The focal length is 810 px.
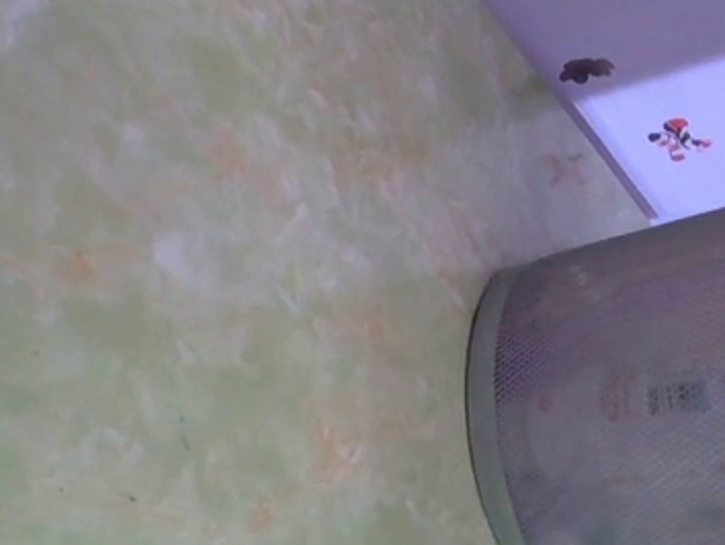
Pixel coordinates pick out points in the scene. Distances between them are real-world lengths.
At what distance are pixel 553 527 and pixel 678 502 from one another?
0.226 feet

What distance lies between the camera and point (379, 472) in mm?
382

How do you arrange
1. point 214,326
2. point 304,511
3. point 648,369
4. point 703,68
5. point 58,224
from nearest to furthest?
point 58,224
point 214,326
point 304,511
point 648,369
point 703,68

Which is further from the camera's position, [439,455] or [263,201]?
[439,455]

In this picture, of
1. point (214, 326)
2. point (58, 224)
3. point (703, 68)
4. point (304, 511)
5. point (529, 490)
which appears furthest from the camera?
point (703, 68)

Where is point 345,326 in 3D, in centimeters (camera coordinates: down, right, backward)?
(2.6, -0.9, -38.0)

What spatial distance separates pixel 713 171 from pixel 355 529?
602 millimetres

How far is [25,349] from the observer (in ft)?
0.79

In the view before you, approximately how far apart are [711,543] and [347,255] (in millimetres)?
229

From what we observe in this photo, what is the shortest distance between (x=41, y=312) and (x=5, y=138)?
57 millimetres

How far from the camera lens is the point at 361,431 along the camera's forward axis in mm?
376

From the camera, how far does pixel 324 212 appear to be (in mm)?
382

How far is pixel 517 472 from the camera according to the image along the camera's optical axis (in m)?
0.44

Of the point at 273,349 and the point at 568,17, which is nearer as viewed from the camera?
the point at 273,349

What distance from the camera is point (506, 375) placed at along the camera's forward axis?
17.80 inches

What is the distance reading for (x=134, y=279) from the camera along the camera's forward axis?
0.28 metres

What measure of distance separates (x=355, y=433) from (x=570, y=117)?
1.439 ft

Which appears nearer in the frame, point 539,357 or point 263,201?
point 263,201

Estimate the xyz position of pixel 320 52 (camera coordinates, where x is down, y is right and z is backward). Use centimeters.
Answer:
(-11.0, -2.2, -40.5)

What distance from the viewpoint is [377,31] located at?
1.496 feet

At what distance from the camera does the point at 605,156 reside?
0.77 meters

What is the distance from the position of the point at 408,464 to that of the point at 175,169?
0.19 m

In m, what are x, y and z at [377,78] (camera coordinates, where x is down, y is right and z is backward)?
(-0.106, 0.008, -0.447)
